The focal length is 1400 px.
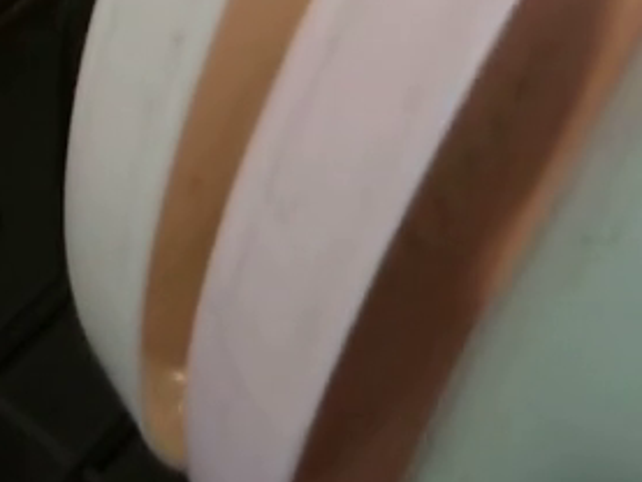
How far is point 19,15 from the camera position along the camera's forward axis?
32.9cm

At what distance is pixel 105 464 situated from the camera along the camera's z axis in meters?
0.27

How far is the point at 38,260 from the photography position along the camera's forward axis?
0.29m

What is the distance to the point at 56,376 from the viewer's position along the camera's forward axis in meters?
0.27

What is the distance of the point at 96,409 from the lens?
10.68 inches

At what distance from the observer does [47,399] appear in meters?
0.27

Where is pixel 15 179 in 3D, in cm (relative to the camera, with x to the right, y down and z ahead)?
(-6.6, -1.3, 30.0)

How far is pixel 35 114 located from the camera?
1.025ft

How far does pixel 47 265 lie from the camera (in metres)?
0.29

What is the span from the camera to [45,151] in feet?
1.01
